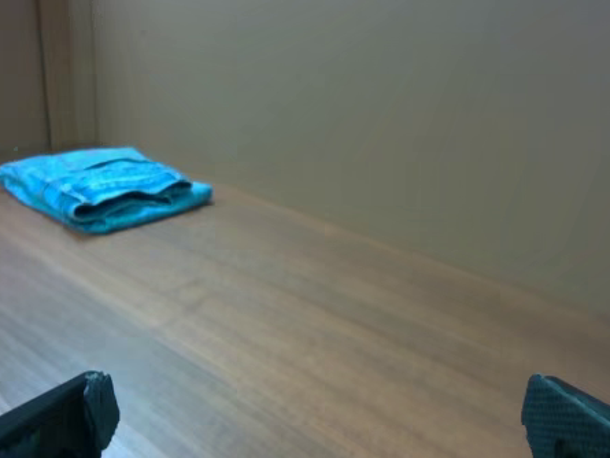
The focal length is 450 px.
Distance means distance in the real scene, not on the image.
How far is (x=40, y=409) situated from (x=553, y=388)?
9.2cm

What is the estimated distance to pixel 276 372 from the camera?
1.295 ft

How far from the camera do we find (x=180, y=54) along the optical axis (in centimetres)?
82.1

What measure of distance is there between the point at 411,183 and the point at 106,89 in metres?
0.706

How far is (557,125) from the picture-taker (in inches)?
20.34

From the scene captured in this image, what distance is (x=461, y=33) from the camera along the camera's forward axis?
54.8 centimetres

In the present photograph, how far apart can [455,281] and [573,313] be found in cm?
14.8

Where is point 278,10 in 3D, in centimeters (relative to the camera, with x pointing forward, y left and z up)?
(68.2, 3.9, 33.4)

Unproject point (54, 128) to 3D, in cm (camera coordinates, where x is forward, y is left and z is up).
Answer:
(95.5, 52.9, 21.3)

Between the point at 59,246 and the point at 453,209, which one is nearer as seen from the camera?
the point at 59,246

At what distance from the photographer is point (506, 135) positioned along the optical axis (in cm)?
55.0

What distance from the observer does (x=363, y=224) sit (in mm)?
702

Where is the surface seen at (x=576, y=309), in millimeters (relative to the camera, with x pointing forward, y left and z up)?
(557, -351, -104)

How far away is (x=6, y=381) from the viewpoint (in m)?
0.351

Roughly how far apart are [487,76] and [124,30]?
2.311ft

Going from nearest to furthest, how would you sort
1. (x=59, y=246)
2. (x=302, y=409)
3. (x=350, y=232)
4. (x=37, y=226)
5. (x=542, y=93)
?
1. (x=302, y=409)
2. (x=542, y=93)
3. (x=59, y=246)
4. (x=37, y=226)
5. (x=350, y=232)

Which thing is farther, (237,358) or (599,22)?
(599,22)

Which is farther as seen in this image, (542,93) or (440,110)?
(440,110)

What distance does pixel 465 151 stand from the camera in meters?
0.584

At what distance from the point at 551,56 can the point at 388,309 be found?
1.137 feet

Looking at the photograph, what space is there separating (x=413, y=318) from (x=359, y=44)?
0.386 metres

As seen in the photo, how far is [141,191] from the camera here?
0.650 m

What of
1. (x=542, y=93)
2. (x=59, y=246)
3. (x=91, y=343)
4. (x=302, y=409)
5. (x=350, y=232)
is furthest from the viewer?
(x=350, y=232)
